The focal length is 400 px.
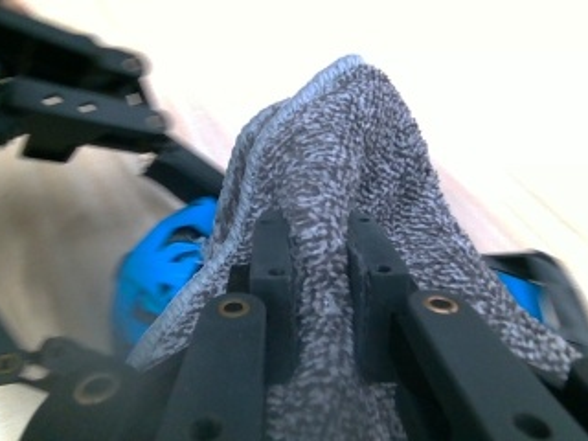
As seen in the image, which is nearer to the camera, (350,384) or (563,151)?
(350,384)

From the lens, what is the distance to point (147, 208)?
0.568 feet

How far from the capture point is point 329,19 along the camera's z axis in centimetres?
24.3

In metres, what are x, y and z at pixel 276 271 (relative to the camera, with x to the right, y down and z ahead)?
(-0.003, 0.009, 0.069)

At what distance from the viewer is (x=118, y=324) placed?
13.4 cm

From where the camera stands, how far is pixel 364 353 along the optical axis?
2.79 inches

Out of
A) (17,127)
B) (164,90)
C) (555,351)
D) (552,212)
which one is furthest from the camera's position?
(164,90)

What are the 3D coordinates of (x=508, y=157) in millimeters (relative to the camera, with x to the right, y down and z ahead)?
(99, -29, 188)

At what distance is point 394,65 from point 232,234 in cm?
16.8

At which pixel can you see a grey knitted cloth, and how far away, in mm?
(329, 155), 88 mm

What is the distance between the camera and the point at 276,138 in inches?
3.73

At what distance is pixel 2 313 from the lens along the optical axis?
0.148m

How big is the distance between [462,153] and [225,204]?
129mm

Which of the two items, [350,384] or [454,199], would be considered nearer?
[350,384]

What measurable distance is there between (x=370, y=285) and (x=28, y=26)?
0.402 ft

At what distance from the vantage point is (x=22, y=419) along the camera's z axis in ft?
0.425

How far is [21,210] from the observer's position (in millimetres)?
172

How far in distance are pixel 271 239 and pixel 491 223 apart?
127 millimetres
